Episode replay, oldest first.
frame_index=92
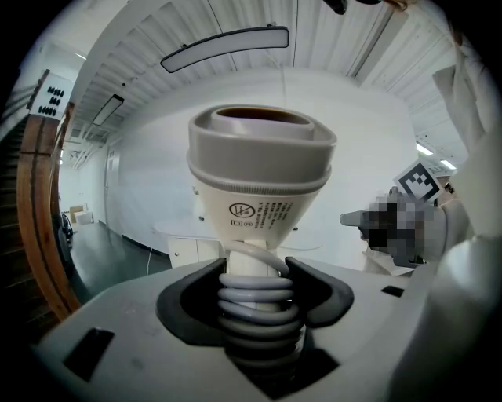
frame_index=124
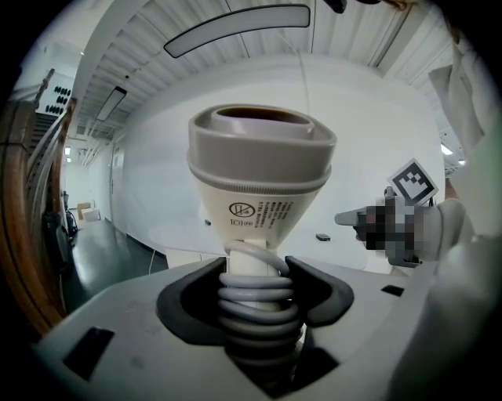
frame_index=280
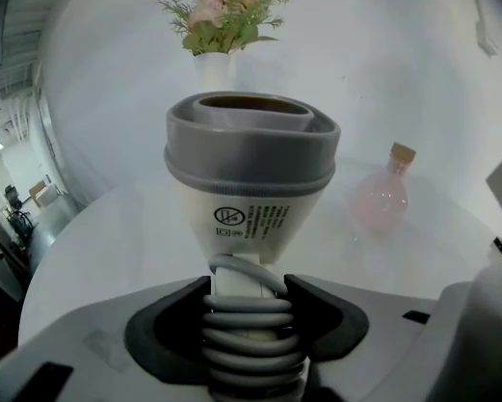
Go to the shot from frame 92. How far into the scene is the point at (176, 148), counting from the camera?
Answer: Roughly 1.23 meters.
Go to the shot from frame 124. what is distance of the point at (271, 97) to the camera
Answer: Maybe 0.84 meters.
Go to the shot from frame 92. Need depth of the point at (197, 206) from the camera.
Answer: It's about 0.99 meters away.
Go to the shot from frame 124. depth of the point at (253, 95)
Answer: It's 0.87 meters away.
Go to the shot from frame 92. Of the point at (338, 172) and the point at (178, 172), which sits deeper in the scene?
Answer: The point at (178, 172), it's more distant.
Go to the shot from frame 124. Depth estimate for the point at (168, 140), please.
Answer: The point at (168, 140) sits about 1.14 meters away.
